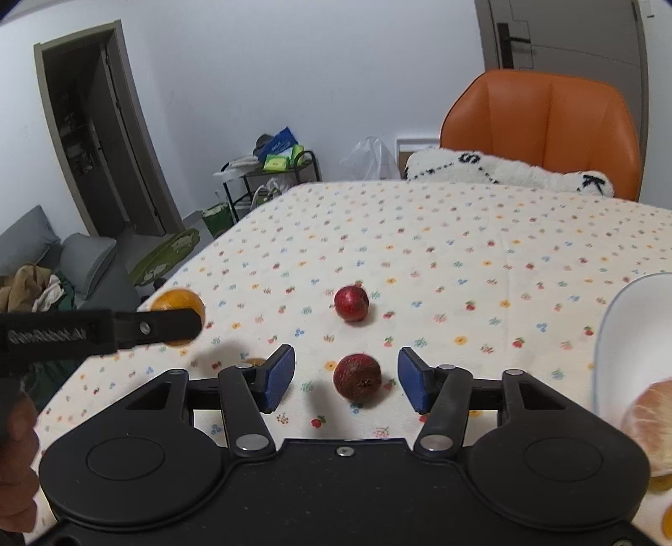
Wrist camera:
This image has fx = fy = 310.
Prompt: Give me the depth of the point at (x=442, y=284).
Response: 0.23 m

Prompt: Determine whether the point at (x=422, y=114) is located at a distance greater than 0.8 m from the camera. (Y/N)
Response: Y

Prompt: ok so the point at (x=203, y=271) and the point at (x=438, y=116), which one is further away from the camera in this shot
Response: the point at (x=438, y=116)

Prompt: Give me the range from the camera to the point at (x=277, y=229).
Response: 0.36 m

